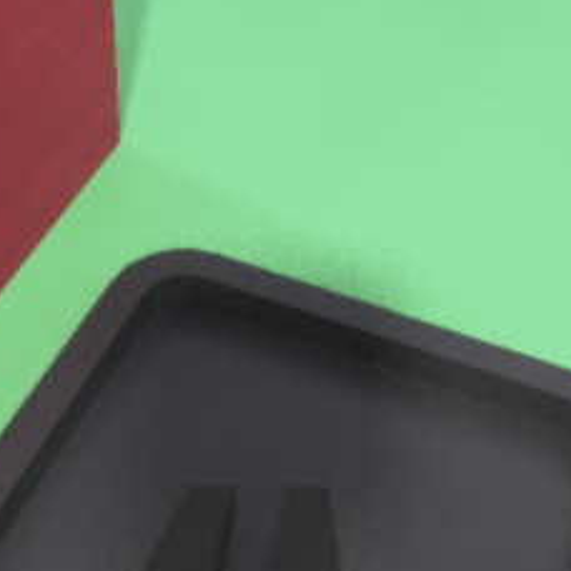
In the actual world, the tray @ 56,542 is how far from the spot at pixel 482,8? [millimeters] Roughly is fine. Digits only.
171
In the actual world, the spot at pixel 542,411 is how far from the spot at pixel 286,118? [millimeters] Roughly is fine. Digits only.
86
In the actual world, the spot at pixel 209,126 is how far from the spot at pixel 304,314? [millimeters] Roughly is fine. Digits only.
61
In the actual world, the spot at pixel 171,254 is how far from the spot at pixel 532,467? [millimeters] Roughly is fine. Digits only.
66
whether the tray @ 56,542 is farther from the viewer than the spot at pixel 286,118
Nope
From where the camera stands, is the spot at pixel 171,254 or the spot at pixel 209,126 closer?
spot at pixel 171,254
